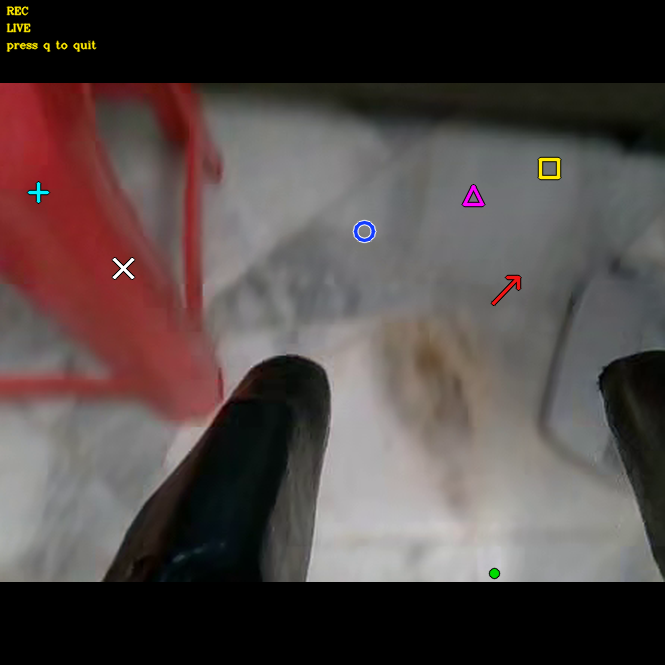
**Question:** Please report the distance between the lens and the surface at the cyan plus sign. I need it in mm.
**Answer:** Roughly 293 mm from the viewpoint.

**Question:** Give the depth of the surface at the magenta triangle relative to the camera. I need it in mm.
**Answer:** The surface at the magenta triangle sits about 801 mm away.

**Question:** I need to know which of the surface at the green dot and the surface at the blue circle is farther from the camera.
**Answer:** The surface at the blue circle is more distant.

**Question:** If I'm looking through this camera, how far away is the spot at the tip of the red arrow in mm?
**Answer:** The spot at the tip of the red arrow sits about 766 mm away.

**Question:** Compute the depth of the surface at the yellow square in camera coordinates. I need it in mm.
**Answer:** The depth is 816 mm.

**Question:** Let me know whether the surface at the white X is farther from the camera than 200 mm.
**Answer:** Yes.

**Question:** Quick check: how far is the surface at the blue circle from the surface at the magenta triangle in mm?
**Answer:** Somewhere around 164 mm.

